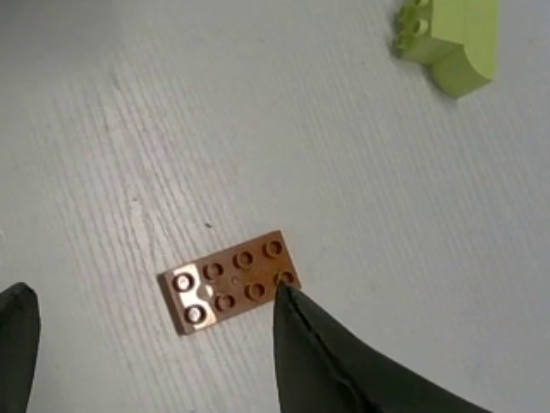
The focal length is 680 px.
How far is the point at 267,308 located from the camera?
0.34 m

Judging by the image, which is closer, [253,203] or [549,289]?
[253,203]

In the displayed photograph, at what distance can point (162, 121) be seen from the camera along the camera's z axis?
0.34m

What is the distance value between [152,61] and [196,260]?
0.339 ft

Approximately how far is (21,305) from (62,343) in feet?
0.59

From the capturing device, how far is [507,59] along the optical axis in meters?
0.41

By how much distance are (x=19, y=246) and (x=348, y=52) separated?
0.20 m

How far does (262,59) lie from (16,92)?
0.13m

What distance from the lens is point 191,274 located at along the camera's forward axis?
320 millimetres

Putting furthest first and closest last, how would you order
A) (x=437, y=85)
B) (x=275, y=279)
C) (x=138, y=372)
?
(x=437, y=85) → (x=275, y=279) → (x=138, y=372)

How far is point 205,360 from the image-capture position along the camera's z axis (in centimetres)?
32.2

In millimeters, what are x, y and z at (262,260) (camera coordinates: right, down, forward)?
(-7, 27, 333)

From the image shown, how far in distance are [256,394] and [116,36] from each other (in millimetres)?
191

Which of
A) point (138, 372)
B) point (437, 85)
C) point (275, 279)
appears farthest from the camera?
point (437, 85)

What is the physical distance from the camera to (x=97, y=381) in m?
0.30

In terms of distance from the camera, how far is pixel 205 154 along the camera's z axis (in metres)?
0.34

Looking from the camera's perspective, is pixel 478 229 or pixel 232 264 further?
pixel 478 229

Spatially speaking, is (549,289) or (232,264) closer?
(232,264)

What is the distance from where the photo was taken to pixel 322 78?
37.1 cm

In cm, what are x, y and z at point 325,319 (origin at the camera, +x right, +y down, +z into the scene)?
(0.9, 2.0, 12.3)

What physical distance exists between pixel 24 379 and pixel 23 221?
18.4cm

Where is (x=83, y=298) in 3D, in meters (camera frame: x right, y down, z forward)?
(-0.090, 0.043, 0.307)

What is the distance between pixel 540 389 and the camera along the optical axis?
386mm
